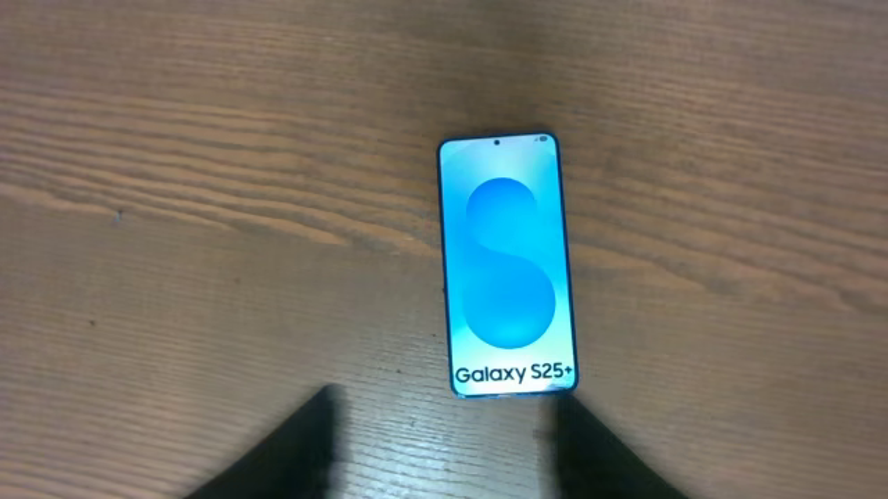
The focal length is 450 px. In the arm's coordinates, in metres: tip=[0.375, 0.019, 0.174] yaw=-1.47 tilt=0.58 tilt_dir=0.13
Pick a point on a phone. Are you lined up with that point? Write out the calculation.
Phone: at (501, 198)
Going straight down, the gripper lands at: (451, 342)
Error right in the image ≈ 0.030 m
Error up in the image ≈ 0.087 m
Image right, in the arm's axes = (cos(yaw), sin(yaw)) = (cos(-1.47), sin(-1.47)) = (0.101, -0.995)
Image up, in the arm's axes = (-sin(yaw), cos(yaw)) = (0.995, 0.101)
Move = error right × image right + error up × image up = 0.030 × (0.101, -0.995) + 0.087 × (0.995, 0.101) = (0.090, -0.021) m
Goal = tip + move = (0.375, 0.019) + (0.090, -0.021) = (0.465, -0.002) m
Distance to move = √(0.090² + (-0.021)²) = 0.092 m
Lined up (within 0.02 m)? 0.092 ≥ 0.02, so no
